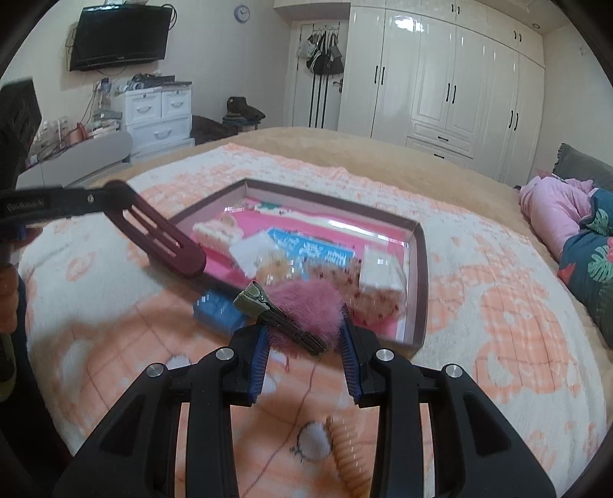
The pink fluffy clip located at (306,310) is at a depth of 0.10 m.
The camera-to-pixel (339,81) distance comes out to 2.43 m.
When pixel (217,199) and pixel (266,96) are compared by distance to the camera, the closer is pixel (217,199).
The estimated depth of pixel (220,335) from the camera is 0.18 m.
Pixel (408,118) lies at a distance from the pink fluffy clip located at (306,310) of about 2.65 m.
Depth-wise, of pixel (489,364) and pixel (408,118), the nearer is pixel (489,364).
